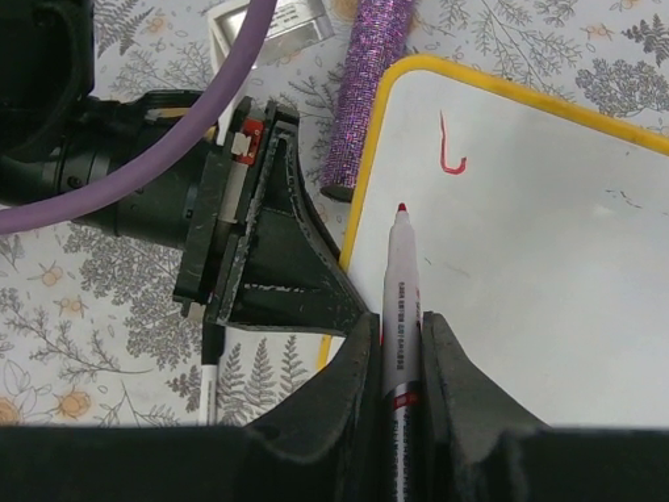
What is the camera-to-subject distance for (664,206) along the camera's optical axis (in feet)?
0.72

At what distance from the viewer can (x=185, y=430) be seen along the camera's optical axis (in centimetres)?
3.6

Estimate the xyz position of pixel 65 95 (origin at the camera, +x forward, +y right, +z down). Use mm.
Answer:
(234, -103, -60)

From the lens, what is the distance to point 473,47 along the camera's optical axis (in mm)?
431

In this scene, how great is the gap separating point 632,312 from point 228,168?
190 mm

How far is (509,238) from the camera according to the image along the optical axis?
9.99 inches

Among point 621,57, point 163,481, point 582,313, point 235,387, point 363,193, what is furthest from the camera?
point 621,57

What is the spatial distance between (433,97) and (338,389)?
180mm

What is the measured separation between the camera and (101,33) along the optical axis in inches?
19.22

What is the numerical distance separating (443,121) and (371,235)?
0.07 m

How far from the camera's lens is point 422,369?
112 millimetres

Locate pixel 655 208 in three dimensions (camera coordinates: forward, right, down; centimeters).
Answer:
(22.0, 13.3, -1.8)

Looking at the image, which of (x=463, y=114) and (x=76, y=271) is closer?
(x=463, y=114)

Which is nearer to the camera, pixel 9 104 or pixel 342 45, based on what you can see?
pixel 9 104

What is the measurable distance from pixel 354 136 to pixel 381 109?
5.11 inches

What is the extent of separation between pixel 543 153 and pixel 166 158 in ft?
0.50

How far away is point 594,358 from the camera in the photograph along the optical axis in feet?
0.85

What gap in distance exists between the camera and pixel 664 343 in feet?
0.79

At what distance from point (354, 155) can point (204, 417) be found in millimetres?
196

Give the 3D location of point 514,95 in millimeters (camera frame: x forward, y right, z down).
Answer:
(230, 75, -65)

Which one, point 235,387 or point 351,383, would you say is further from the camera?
point 235,387

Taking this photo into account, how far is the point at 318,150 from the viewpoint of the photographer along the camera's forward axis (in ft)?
1.40

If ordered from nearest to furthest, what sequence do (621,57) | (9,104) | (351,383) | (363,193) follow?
(351,383) < (9,104) < (363,193) < (621,57)
